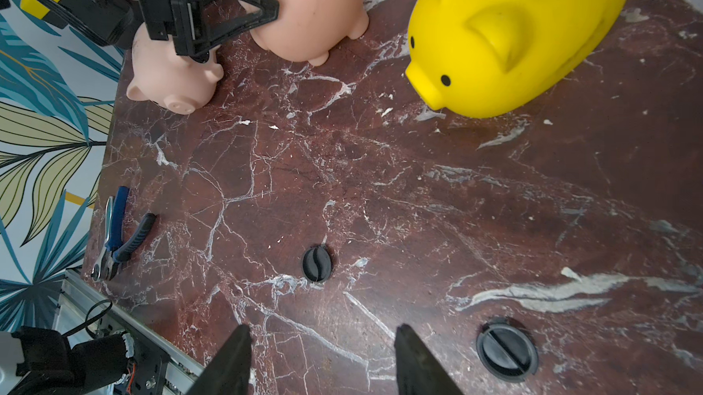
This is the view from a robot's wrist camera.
Input: After releasing the pink piggy bank @ (174, 81), which way in the camera image should the wrist move to get to the yellow piggy bank @ (512, 17), right or left?
Output: right
Input: Suppose a hand presses on the camera-view right side of the yellow piggy bank @ (512, 17) and shoves it sideways; will the yellow piggy bank @ (512, 17) go toward the gripper or away from the gripper?
Output: toward the gripper
